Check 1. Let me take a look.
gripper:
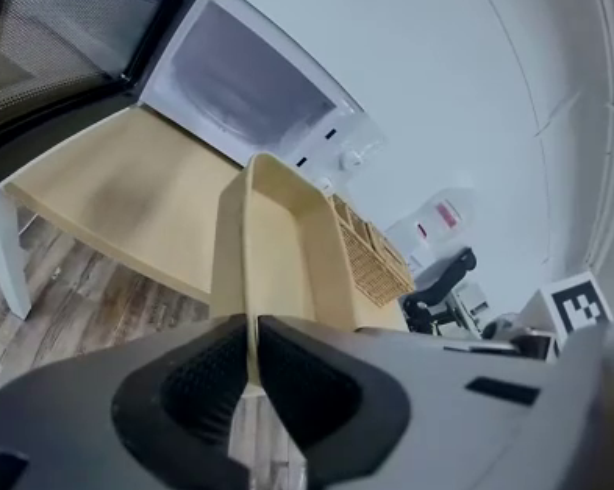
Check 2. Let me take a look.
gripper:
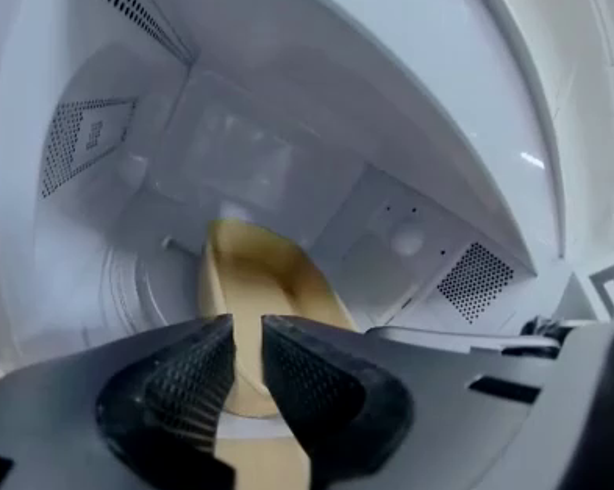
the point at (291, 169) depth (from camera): 0.327 m.
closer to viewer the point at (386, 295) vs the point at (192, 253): The point at (192, 253).
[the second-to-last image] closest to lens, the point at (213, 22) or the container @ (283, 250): The container @ (283, 250).
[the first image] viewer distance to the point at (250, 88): 0.358 m.
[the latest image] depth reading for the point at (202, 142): 0.266 m.
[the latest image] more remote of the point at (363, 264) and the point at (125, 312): The point at (363, 264).
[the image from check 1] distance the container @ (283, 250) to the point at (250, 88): 0.337 m.
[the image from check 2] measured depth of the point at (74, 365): 0.046 m.
